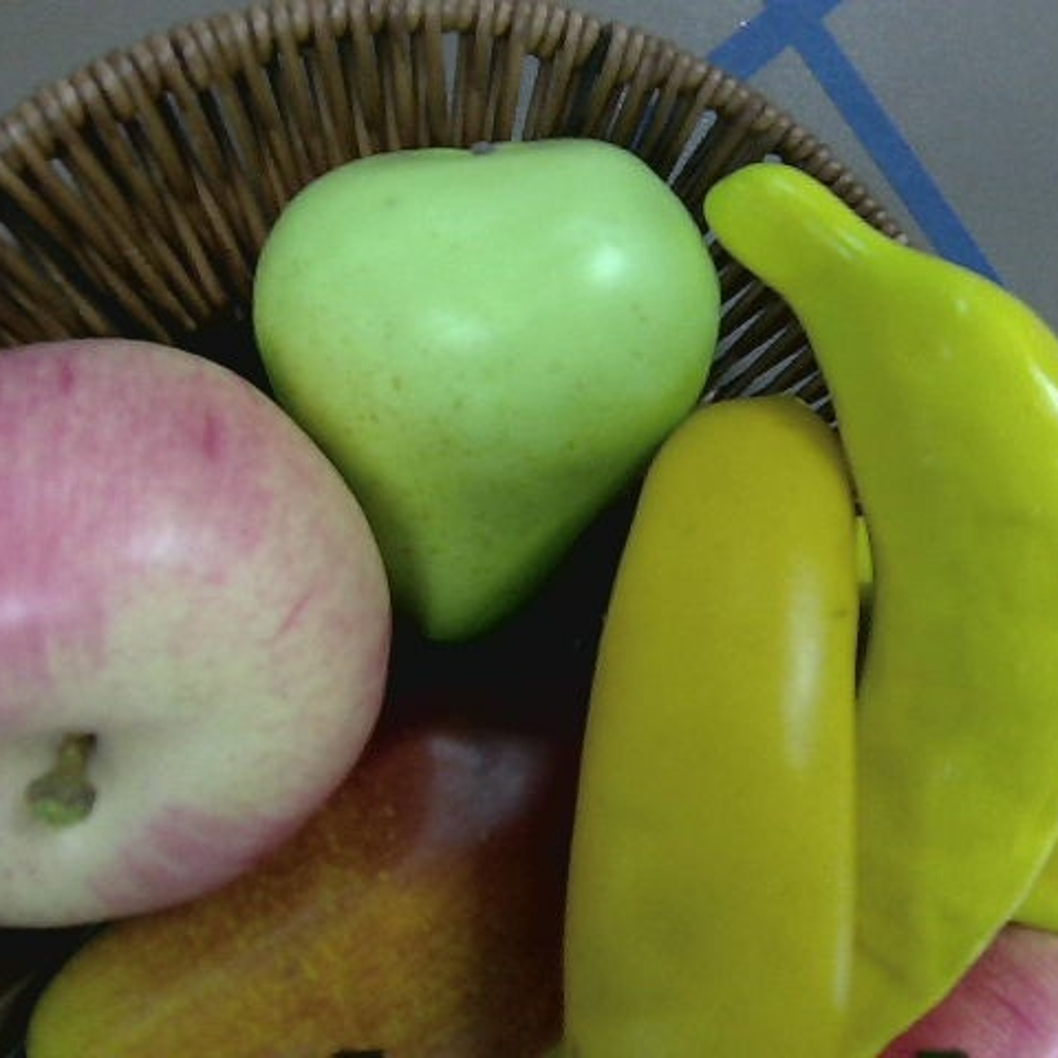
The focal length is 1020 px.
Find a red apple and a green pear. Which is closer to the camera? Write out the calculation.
Red apple: at (122, 596), depth ≈ 12.0 cm
Green pear: at (483, 320), depth ≈ 15.1 cm
Compare the depths: 12.0 < 15.1
Closer to the camera: red apple
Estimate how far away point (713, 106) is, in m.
0.20
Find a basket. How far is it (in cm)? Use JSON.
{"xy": [106, 210], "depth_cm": 17.4}
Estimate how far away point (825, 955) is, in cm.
12.4
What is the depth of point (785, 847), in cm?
12.6
